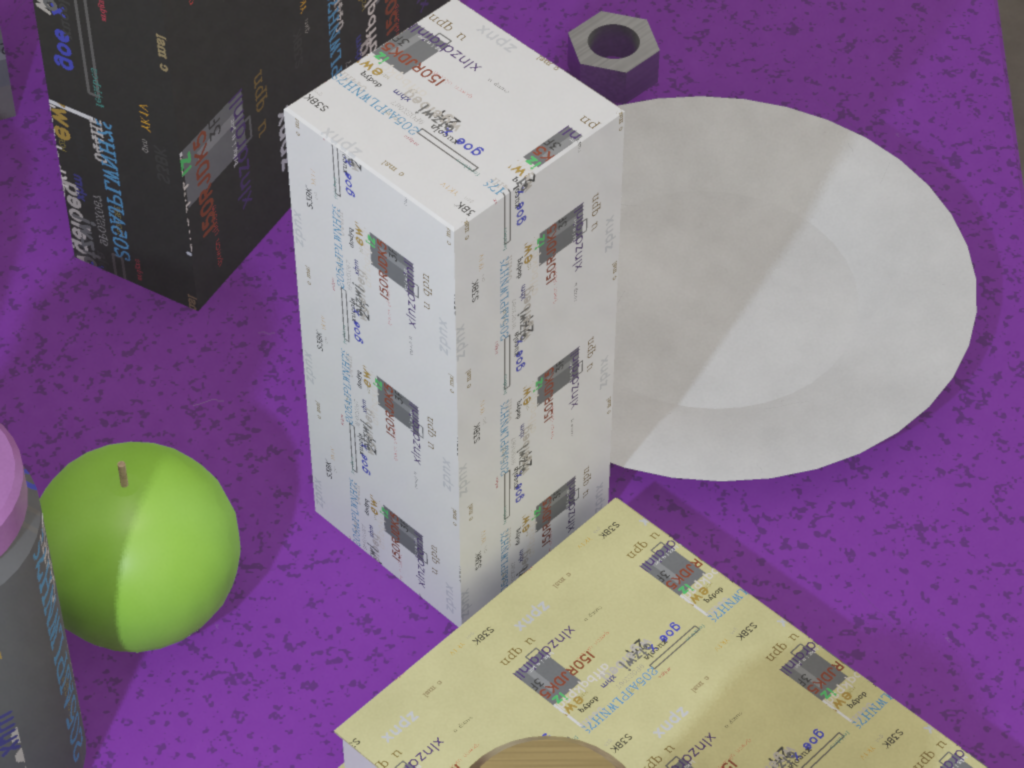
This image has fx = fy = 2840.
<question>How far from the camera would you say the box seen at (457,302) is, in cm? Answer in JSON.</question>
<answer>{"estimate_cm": 82.5}</answer>
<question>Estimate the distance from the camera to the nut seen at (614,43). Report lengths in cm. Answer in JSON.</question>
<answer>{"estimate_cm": 112.6}</answer>
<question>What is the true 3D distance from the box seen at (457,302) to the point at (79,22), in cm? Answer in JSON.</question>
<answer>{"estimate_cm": 21.0}</answer>
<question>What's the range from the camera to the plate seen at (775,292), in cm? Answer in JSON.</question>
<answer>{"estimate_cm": 104.0}</answer>
